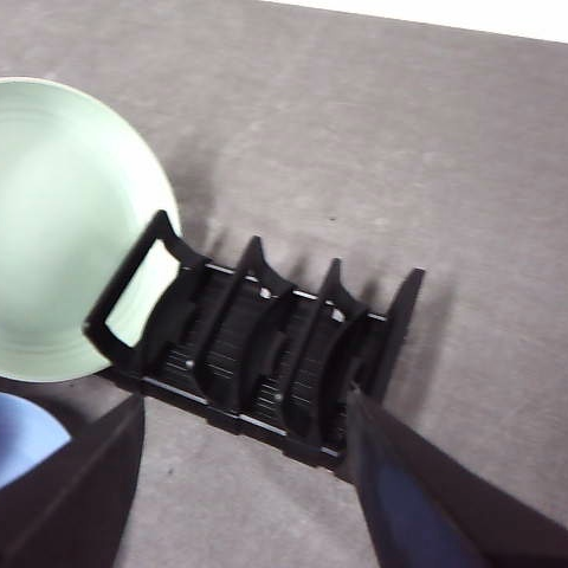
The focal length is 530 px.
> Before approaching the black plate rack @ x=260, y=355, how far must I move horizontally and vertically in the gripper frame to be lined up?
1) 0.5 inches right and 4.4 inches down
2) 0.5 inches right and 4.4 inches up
1) 0.5 inches right and 4.4 inches down
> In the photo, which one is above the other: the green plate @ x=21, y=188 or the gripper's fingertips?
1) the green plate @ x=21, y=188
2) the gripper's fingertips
1) the green plate @ x=21, y=188
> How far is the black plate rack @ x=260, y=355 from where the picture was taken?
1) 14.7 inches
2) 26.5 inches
1) 14.7 inches
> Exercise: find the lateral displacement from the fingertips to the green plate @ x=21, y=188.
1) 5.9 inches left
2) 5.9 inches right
1) 5.9 inches left
